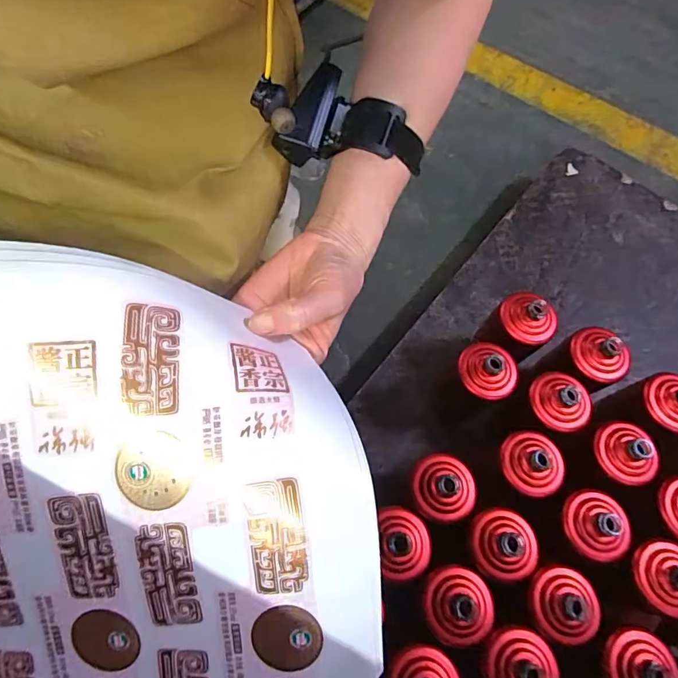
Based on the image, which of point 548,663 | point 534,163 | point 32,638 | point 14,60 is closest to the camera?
point 14,60

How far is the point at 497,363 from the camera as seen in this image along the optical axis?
606 mm

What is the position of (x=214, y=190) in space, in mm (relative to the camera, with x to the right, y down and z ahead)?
(-82, -98, 300)

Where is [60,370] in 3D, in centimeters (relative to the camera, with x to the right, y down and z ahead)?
(-13.9, 1.6, 22.3)

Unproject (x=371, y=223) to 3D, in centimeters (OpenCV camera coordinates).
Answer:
(2.3, -8.4, 33.7)

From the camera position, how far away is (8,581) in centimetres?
23.5

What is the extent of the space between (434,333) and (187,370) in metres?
0.638

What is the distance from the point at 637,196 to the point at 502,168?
28.9 centimetres

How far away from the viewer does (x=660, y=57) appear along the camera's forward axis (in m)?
1.220

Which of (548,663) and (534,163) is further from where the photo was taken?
(534,163)

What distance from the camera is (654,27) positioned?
127.8 centimetres

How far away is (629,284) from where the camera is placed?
2.899 ft

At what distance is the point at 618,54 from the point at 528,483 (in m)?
1.290

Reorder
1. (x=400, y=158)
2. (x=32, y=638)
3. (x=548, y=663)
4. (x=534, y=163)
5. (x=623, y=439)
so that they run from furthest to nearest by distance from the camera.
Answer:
(x=534, y=163) > (x=623, y=439) > (x=548, y=663) > (x=400, y=158) > (x=32, y=638)

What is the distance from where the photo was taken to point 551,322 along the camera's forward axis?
2.179 feet

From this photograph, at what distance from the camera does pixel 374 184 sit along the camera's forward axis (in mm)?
332

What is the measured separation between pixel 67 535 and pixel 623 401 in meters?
0.902

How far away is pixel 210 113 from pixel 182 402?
0.189 metres

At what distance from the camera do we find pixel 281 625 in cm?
24.3

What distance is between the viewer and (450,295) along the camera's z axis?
2.805 ft

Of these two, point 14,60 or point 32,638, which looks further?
point 32,638

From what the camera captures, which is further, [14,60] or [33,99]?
[33,99]

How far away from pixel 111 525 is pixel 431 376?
632 millimetres
